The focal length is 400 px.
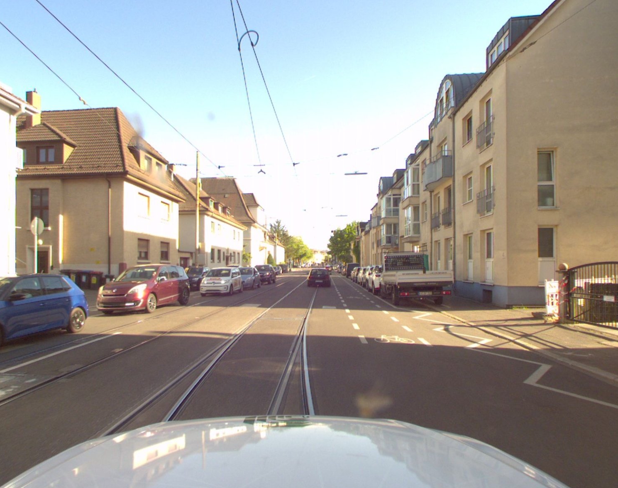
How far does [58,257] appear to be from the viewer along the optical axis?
74.7 feet

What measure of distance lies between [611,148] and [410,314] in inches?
361

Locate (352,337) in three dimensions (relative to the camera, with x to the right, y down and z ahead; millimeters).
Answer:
(887, 2018, 8827)

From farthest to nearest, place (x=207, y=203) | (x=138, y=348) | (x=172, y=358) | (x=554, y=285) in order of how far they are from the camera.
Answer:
(x=207, y=203), (x=554, y=285), (x=138, y=348), (x=172, y=358)

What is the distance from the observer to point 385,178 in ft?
157

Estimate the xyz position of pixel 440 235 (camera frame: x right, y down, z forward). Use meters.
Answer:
(7.31, -0.45, 23.88)

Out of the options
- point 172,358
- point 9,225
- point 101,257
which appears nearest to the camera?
point 172,358

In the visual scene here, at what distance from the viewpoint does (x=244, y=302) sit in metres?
16.3

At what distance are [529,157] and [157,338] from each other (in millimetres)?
14056

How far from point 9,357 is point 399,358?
651 centimetres

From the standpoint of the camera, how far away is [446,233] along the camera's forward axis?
2259cm

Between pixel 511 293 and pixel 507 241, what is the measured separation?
1836 mm

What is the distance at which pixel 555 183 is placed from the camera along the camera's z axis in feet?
50.7

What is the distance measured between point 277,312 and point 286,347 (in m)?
5.74

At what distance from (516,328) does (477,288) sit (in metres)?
7.37

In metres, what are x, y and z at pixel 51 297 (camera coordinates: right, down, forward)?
(-5.53, 1.13, 8.06)

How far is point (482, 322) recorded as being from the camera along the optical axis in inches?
477

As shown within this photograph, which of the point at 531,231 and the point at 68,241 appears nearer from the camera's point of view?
the point at 531,231

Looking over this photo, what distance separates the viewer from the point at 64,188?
23196 millimetres

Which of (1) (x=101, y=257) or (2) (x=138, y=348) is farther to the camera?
(1) (x=101, y=257)

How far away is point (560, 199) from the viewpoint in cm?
1528

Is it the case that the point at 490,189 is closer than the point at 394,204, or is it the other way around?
the point at 490,189

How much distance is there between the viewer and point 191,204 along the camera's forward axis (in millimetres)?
40209
